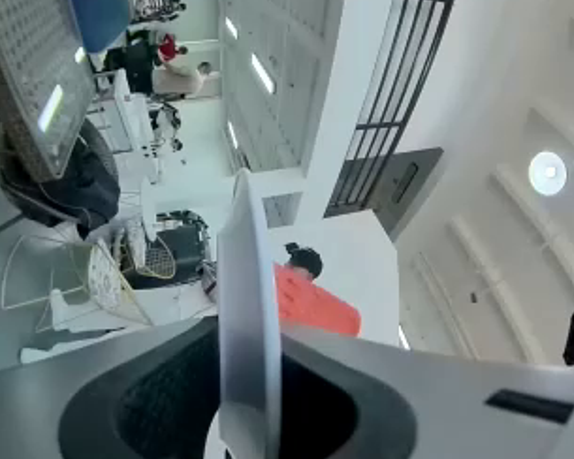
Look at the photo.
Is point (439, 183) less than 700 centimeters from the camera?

Yes

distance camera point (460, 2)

235 centimeters

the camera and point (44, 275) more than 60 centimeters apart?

Yes

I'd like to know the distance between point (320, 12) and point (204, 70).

190 centimeters

